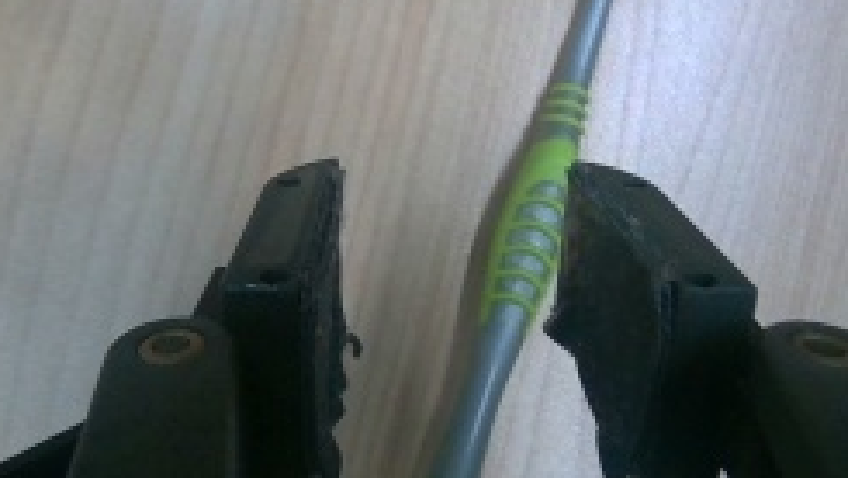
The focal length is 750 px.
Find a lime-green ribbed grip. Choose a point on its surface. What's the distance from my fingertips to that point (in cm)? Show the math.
Where the fingertips would meet: pixel (452, 244), depth ≈ 11.2 cm
Lime-green ribbed grip: pixel (527, 226), depth ≈ 13.9 cm
Forward = object depth - fingertip depth = 13.9 - 11.2 = 2.7 cm
Right of the fingertips ≈ 1.7 cm
Down from the fingertips ≈ -0.2 cm
Total distance = √(forward² + right² + down²) = √(2.7² + 1.7² + (-0.2)²) = 3.2 cm
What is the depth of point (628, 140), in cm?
15.2
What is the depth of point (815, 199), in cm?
15.1
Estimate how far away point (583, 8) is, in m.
0.15
